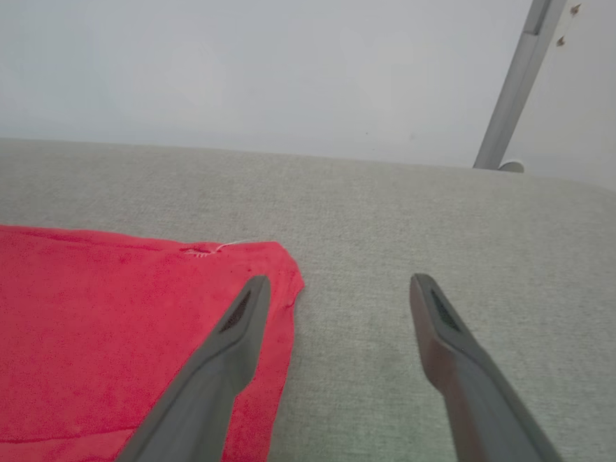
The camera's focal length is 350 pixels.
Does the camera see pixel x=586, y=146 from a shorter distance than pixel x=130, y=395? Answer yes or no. no
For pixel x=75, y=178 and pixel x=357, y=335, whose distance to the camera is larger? pixel x=75, y=178
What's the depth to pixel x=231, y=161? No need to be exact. about 326 mm
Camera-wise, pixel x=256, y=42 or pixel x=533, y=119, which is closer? pixel x=256, y=42
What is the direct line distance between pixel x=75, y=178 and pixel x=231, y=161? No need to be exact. about 128 mm
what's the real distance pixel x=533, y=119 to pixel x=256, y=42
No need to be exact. about 413 mm
